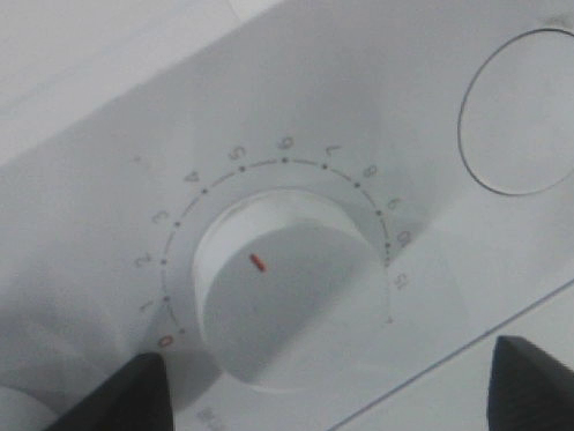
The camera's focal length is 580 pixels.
What's the range from the camera to the timer dial at x=285, y=298? Roughly is fine. Reply in plain English.
The camera is 11 centimeters from the timer dial at x=285, y=298.
